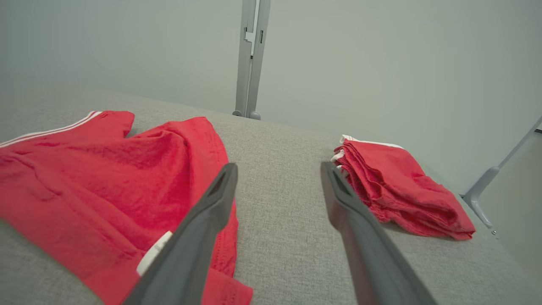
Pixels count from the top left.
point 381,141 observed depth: 30 inches
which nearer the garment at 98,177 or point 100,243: point 100,243
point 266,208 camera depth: 9 inches
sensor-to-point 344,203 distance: 3 inches
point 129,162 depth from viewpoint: 8 inches
